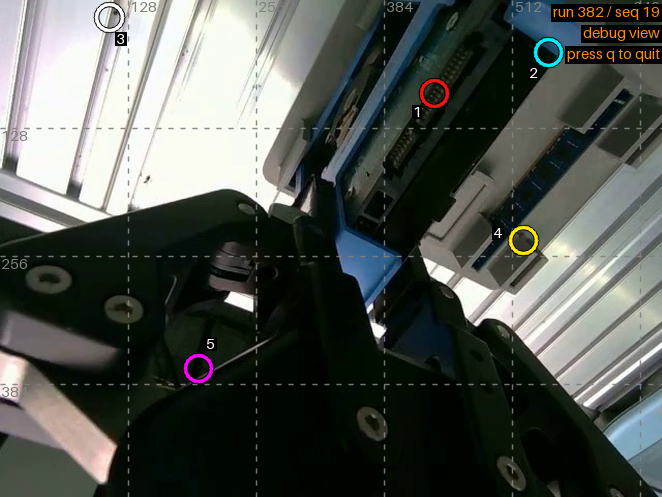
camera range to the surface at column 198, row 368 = 119.4 cm
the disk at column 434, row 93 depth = 10.5 cm
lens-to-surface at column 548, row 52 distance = 9.0 cm
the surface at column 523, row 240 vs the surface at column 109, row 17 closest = the surface at column 109, row 17
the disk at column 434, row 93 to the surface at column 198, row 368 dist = 122.8 cm
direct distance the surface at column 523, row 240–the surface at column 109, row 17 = 29.2 cm
